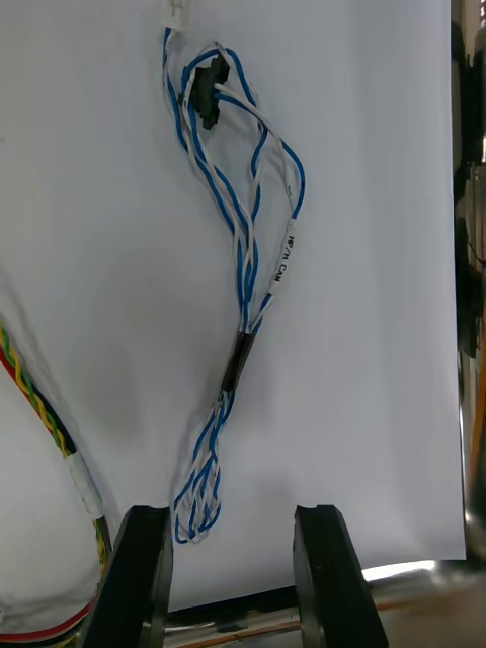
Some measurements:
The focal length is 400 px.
Question: For this image, is the camera closer to point (118, 45) or not, when compared with point (452, 273)? Return a boolean.
Answer: true

Question: Is it point (436, 32) or point (437, 382) that's farther from the camera?
Answer: point (437, 382)

Question: From this vantage point, how far off is point (237, 639)? Give it in millimetres. A rough figure will do.
Answer: 132 millimeters

Question: Estimate the distance between the camera and point (67, 110). Give it in millimetres. A rough figure will do.
Answer: 94 millimeters

Question: Looking at this photo, what's the depth of point (77, 444)? Give it in millimetres. A rough figure will do.
Answer: 121 millimeters

